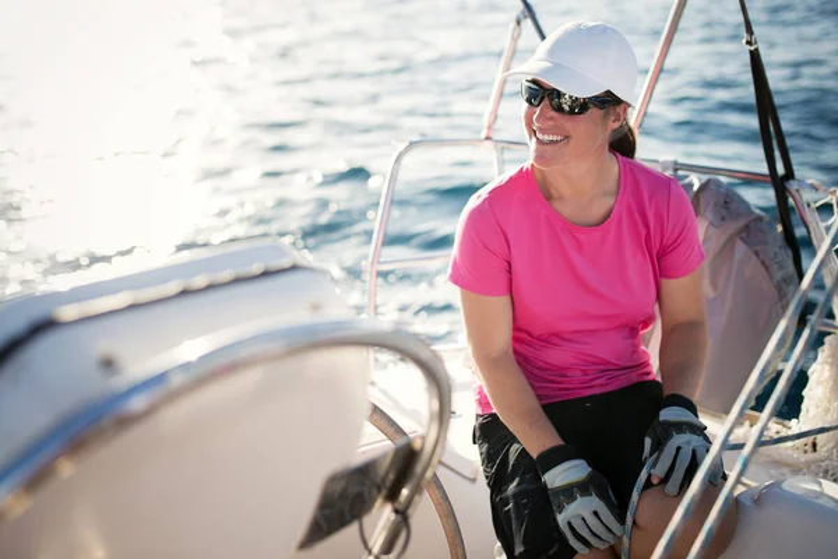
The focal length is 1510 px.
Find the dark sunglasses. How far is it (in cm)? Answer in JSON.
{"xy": [564, 99], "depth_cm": 265.1}
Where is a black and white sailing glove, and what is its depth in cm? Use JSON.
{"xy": [580, 499], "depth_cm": 241.6}
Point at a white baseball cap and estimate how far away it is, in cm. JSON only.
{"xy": [584, 62], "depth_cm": 263.5}
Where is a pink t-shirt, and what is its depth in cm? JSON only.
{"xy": [577, 276], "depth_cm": 266.1}
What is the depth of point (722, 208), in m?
3.404
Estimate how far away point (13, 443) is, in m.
1.640
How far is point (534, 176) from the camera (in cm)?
271.5
